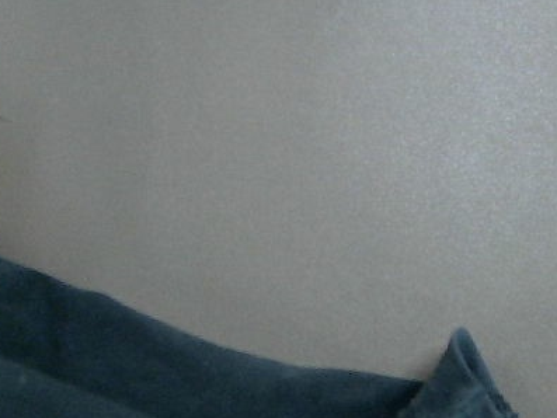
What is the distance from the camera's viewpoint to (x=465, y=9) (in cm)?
20.5

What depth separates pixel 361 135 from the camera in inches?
7.71

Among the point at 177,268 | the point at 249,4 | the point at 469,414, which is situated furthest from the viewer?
the point at 249,4

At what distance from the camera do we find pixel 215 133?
0.20 meters

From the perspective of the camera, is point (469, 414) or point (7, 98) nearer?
point (469, 414)

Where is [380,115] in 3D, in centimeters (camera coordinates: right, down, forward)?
(3.1, -2.9, 19.7)

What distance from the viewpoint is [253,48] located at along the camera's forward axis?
20.5cm

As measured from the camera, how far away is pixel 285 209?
0.19 metres

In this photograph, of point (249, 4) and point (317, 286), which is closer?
point (317, 286)

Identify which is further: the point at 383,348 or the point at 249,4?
the point at 249,4

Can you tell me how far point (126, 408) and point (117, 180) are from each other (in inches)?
2.59

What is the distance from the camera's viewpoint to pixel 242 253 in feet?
0.62

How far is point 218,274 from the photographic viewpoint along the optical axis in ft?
0.61

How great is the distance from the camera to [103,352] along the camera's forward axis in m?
0.18

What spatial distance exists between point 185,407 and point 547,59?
0.15 metres

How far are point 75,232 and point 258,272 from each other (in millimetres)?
55

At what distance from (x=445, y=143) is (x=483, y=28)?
41 millimetres

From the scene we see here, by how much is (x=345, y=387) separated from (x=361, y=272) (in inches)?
1.29

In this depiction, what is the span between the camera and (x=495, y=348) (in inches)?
7.00

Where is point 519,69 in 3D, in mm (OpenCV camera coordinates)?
(75, -44, 199)

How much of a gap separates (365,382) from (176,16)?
0.415ft

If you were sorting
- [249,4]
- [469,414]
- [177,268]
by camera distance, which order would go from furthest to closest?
[249,4], [177,268], [469,414]

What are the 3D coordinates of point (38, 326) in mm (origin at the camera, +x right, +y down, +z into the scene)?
(-65, 32, 180)
